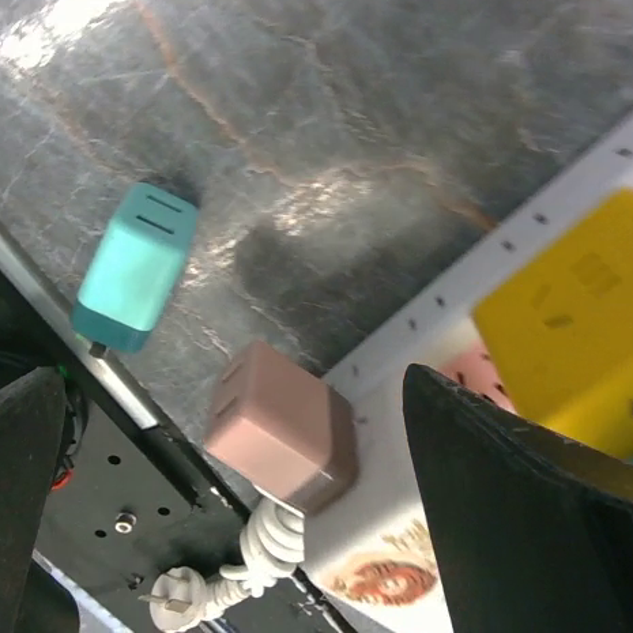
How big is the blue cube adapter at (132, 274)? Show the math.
Actual size ~ 5.6 cm
Edge pixels: (102, 344), (169, 193)
Apparent size = sqrt((169 - 102)**2 + (344 - 193)**2) = 165 px
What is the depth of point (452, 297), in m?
0.20
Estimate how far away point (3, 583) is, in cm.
11.0
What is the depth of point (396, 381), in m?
0.20
